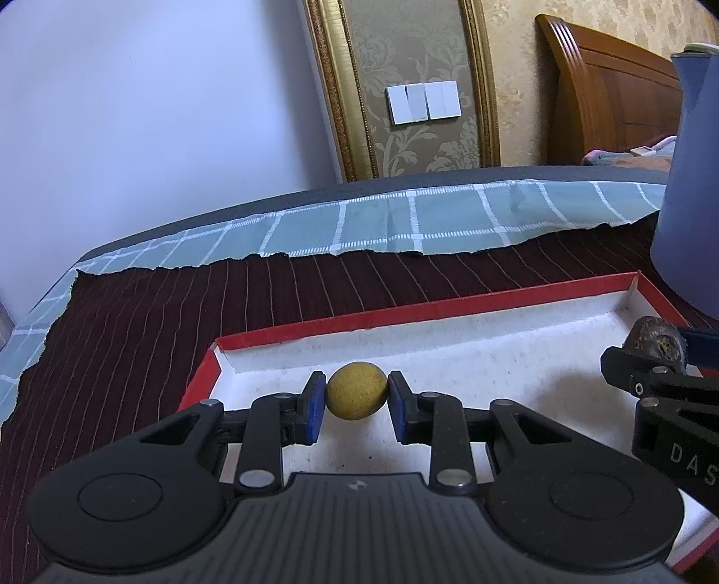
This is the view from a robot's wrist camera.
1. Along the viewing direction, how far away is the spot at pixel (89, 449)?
Approximately 0.188 m.
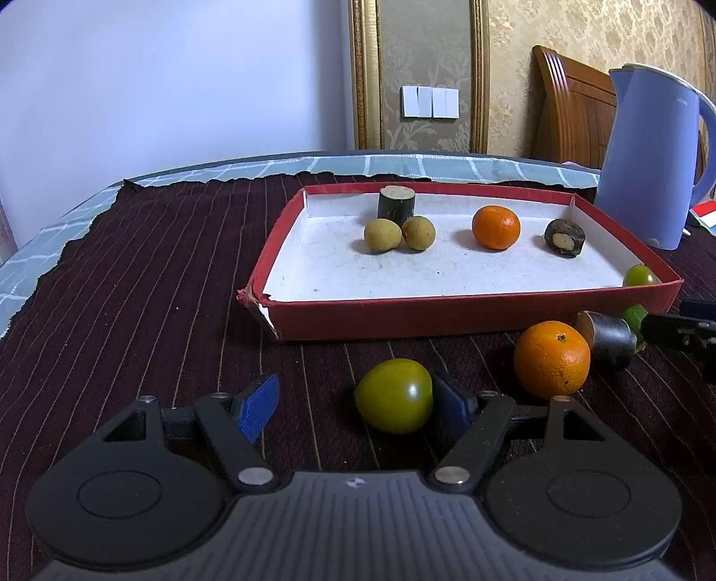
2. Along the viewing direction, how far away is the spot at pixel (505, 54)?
Approximately 0.782 m.
